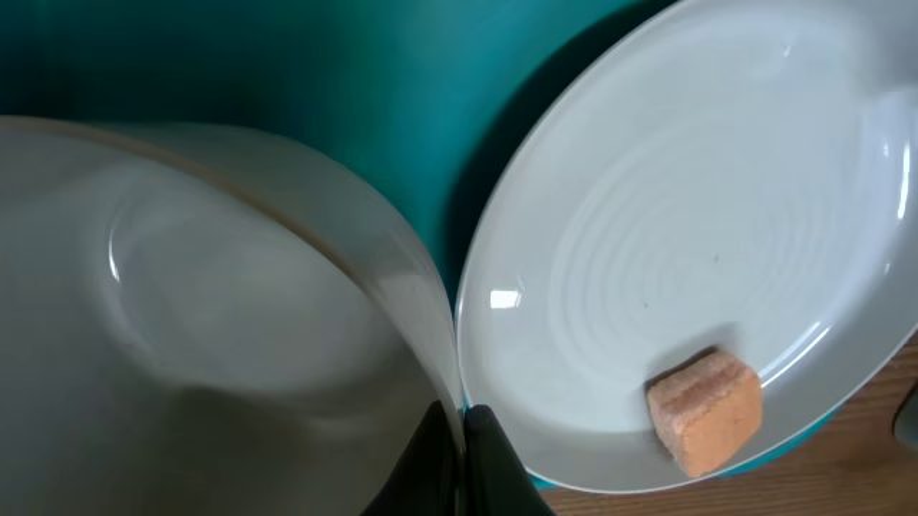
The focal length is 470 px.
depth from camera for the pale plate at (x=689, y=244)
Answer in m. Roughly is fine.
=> 0.16 m.
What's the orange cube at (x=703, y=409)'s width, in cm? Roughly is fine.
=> 4 cm.
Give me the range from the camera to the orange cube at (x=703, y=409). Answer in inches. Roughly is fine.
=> 7 in.
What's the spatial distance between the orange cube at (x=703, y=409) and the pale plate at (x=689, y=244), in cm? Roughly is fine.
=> 6 cm.
